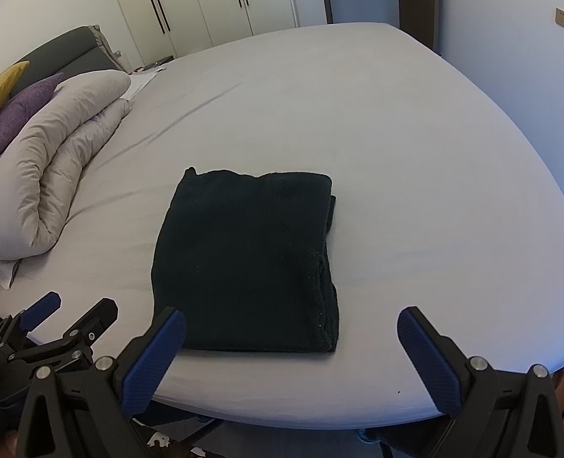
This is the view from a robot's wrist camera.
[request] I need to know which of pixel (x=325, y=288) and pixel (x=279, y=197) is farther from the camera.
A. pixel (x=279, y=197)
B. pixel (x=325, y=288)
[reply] A. pixel (x=279, y=197)
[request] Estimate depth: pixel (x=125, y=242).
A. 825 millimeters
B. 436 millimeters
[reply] B. 436 millimeters
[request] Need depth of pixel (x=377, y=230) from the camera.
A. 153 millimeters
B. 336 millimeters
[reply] B. 336 millimeters
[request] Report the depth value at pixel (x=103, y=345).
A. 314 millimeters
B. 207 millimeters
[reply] A. 314 millimeters
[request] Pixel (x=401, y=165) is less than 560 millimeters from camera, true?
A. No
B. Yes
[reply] B. Yes
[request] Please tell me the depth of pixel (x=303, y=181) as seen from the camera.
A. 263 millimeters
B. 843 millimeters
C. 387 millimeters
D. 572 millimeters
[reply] C. 387 millimeters
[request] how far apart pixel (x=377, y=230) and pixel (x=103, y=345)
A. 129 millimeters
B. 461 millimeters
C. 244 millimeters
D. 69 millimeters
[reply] B. 461 millimeters
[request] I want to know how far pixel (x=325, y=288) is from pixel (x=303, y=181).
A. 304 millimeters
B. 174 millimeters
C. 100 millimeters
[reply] B. 174 millimeters
